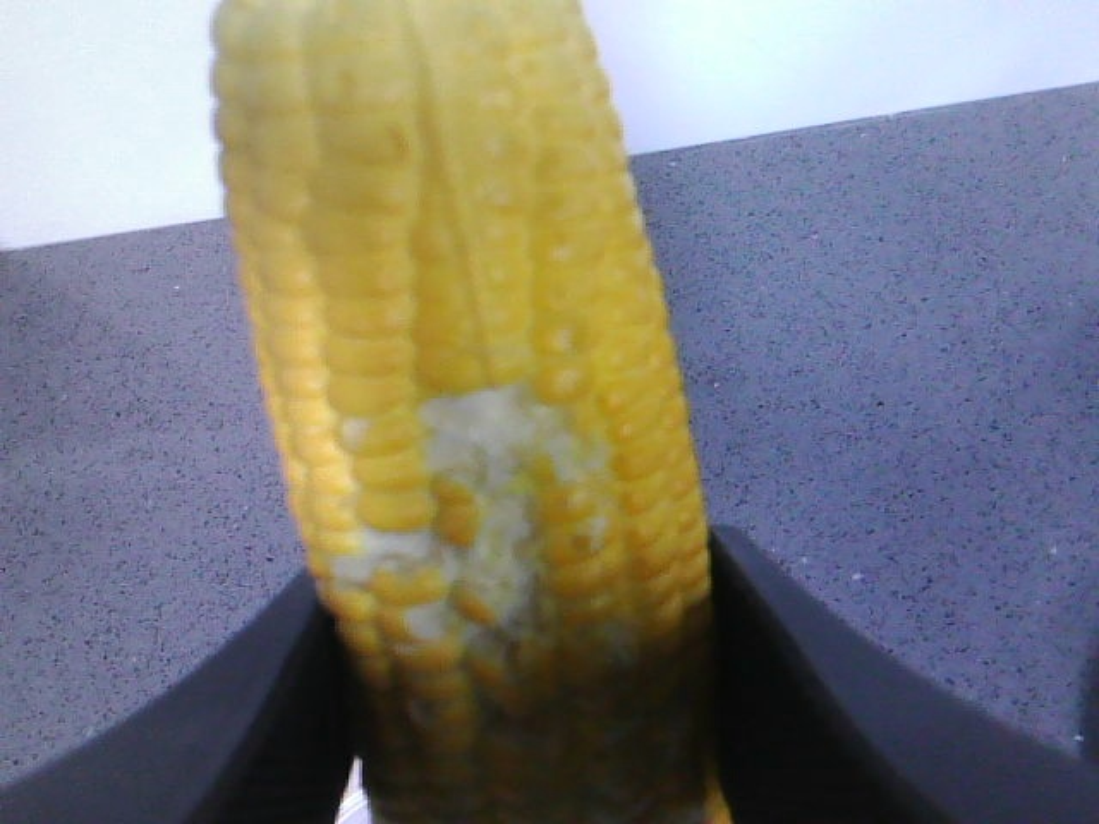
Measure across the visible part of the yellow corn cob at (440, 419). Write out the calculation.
Real size ≈ 4.6 cm
Edges: (280, 453), (678, 369)
Size in pixels = sqrt((678 - 280)^2 + (453 - 369)^2) = 407 px
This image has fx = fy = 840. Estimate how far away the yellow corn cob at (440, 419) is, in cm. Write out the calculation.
Depth = focal length * real size / size in pixels = 840 * 4.6 / 407 = 9.5 cm
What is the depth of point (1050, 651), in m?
0.369
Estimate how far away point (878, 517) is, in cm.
40.5
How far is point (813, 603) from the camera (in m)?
0.093
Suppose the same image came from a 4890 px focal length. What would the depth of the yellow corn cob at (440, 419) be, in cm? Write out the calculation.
Depth = focal length * real size / size in pixels = 4890 * 4.6 / 407 = 55.3 cm
